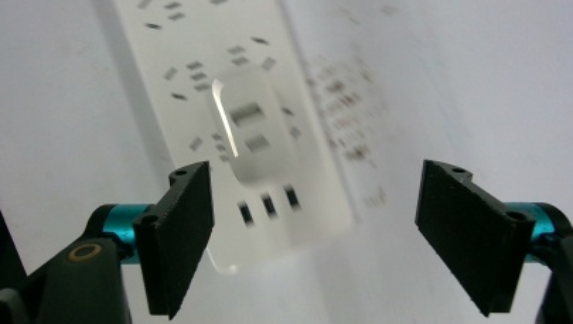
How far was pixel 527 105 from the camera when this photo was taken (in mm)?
204

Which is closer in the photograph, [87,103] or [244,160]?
[244,160]

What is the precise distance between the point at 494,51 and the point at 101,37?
0.849ft

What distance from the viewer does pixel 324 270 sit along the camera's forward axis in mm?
207

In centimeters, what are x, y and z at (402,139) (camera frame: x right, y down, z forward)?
(7.7, -1.5, 20.4)

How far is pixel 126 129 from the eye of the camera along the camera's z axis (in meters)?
0.20

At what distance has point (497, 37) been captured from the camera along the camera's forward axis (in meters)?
0.20

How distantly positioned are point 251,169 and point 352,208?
0.250 feet

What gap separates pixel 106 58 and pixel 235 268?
0.16 m

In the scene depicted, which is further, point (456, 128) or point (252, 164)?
point (456, 128)

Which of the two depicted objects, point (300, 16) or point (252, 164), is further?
point (300, 16)

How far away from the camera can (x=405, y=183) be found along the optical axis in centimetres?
20.5

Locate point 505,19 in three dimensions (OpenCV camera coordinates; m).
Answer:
(0.143, -0.094, 0.201)

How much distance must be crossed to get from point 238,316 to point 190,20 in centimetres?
18.9

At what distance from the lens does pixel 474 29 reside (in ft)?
0.66

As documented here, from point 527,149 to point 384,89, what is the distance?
10.4 cm

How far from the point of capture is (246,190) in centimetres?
17.6

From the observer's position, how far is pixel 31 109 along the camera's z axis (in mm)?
201

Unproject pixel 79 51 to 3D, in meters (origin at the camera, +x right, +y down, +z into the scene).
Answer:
(-0.136, -0.073, 0.200)

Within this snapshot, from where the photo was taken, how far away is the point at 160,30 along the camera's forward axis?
172mm

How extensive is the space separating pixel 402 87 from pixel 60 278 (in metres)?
0.20
